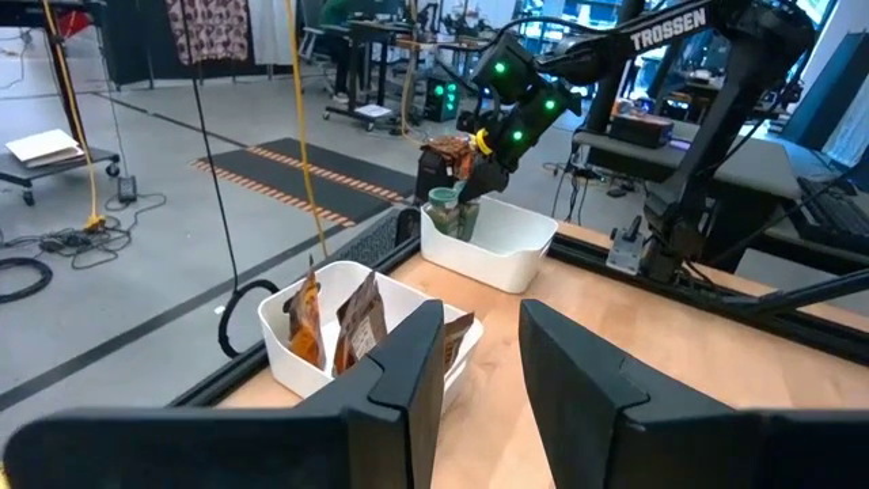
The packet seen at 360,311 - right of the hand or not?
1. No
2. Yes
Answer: 1. No
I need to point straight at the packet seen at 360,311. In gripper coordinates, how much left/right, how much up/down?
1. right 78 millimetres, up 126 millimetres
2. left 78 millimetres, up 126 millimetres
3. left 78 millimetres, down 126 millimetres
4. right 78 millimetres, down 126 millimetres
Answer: 3. left 78 millimetres, down 126 millimetres
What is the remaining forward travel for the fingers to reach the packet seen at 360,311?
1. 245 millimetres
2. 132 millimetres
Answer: 1. 245 millimetres
